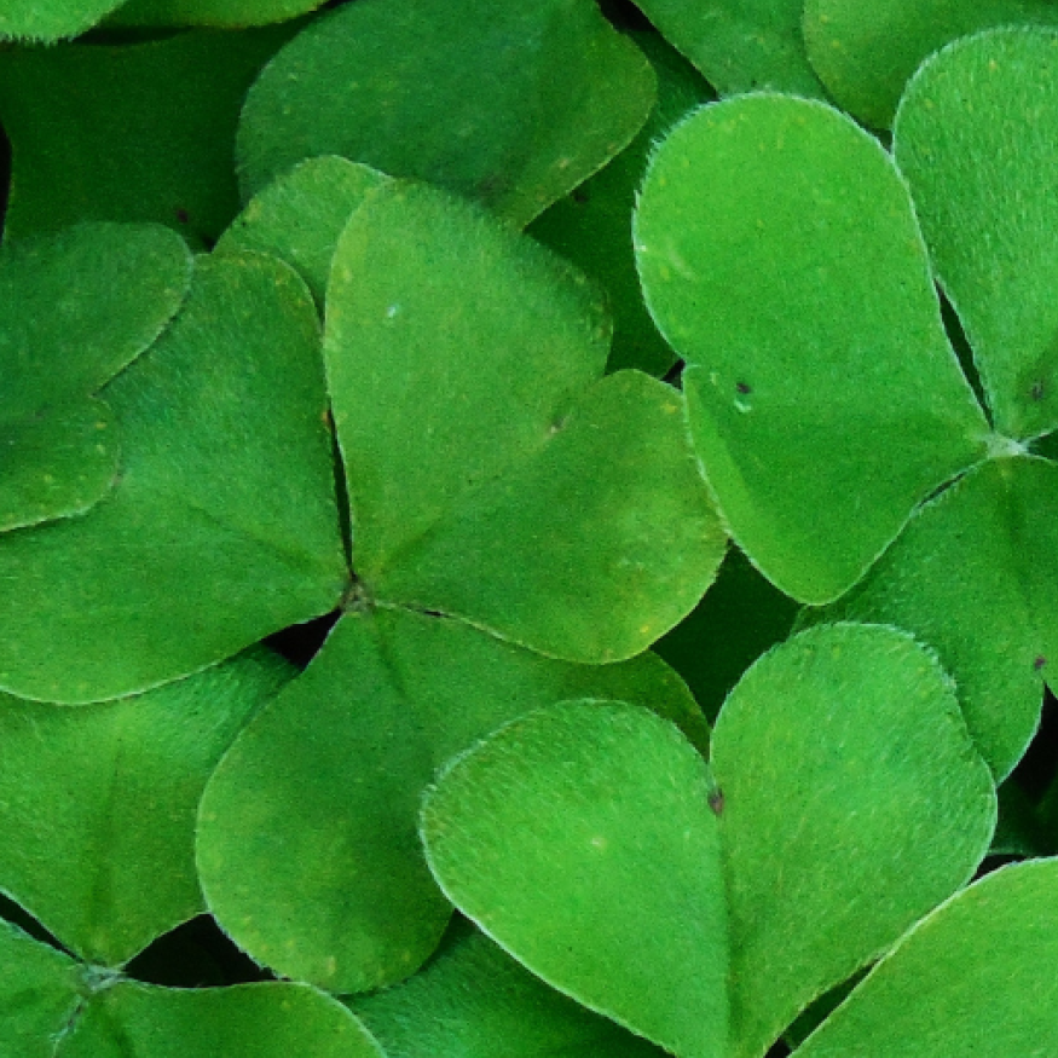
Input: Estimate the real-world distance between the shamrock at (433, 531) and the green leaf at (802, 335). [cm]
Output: 1.9 cm
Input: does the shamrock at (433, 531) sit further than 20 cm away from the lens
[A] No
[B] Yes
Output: A
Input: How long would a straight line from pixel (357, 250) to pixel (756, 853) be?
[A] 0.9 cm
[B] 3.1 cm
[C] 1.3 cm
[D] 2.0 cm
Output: B
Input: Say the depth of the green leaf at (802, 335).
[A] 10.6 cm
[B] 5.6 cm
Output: A
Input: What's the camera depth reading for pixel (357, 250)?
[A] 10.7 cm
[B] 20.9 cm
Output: A
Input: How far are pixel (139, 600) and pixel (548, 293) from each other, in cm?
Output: 2.2 cm
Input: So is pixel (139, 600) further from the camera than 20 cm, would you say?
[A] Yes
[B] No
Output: B
